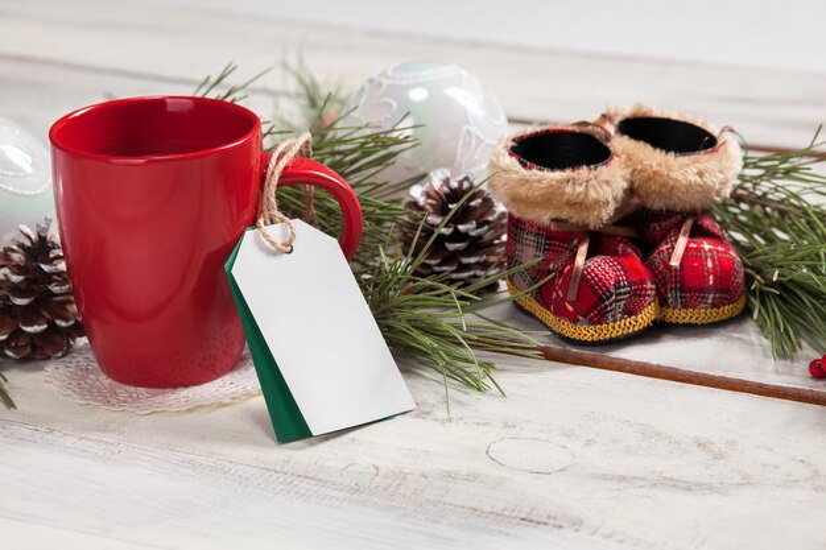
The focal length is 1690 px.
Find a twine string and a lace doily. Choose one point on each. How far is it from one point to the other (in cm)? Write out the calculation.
Twine string: pixel (271, 186), depth: about 65.7 cm
Lace doily: pixel (144, 398), depth: about 66.3 cm
Offset in the image plane: about 9.7 cm
Depth offset = 66.3 - 65.7 = 0.6 cm
Straight-line distance = sqrt(offset in the image plane^2 + depth offset^2) = sqrt(9.7^2 + 0.6^2) = 9.7 cm
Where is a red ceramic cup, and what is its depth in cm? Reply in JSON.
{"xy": [165, 228], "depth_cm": 63.4}
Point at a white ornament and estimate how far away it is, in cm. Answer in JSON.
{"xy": [436, 115], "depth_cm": 78.7}
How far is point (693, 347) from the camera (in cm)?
70.8
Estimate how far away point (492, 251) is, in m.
0.752
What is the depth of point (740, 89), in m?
1.064
